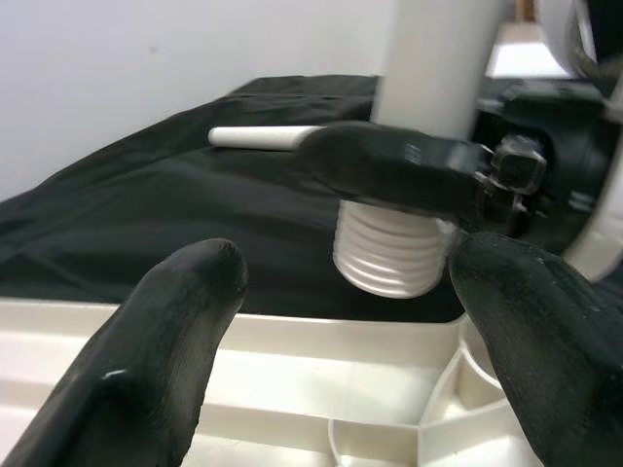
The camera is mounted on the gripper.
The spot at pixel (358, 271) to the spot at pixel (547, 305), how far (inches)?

4.6 inches

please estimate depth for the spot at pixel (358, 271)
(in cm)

18.0 centimeters

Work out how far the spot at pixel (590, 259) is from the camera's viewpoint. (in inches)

4.8 inches

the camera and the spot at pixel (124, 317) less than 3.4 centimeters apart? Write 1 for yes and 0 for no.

0

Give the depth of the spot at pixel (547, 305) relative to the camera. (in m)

0.065 meters

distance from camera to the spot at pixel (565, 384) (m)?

0.060 meters

